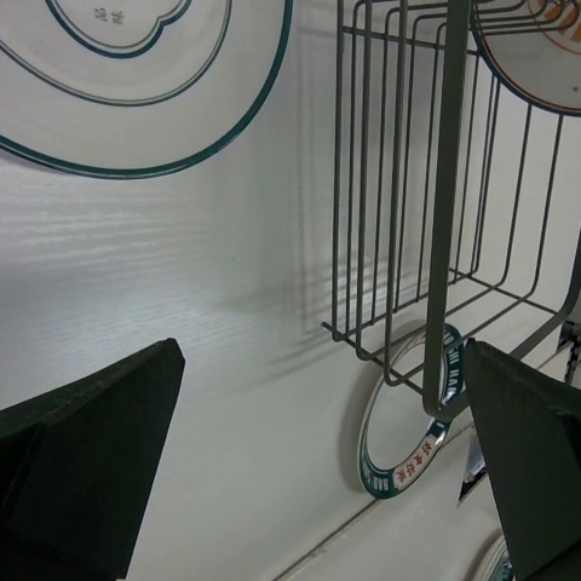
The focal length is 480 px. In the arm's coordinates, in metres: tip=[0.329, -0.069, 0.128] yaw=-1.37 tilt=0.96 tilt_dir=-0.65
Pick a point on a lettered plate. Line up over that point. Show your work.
Lettered plate: pixel (403, 439)
Spot straight below the gripper: (138, 278)
Error right in the image ≈ 0.248 m
Error up in the image ≈ -0.223 m
Image right, in the arm's axes = (cos(yaw), sin(yaw)) = (cos(-1.37), sin(-1.37)) = (0.199, -0.980)
Image up, in the arm's axes = (-sin(yaw), cos(yaw)) = (0.980, 0.199)
Move = error right * image right + error up * image up = 0.248 * (0.199, -0.980) + (-0.223) * (0.980, 0.199) = (-0.169, -0.287) m
New position = tip + move = (0.329, -0.069) + (-0.169, -0.287) = (0.160, -0.356) m
Length of the move = sqrt((-0.169)^2 + (-0.287)^2) = 0.333 m
Lined up already (within 0.02 m)? 0.333 >= 0.02, so no
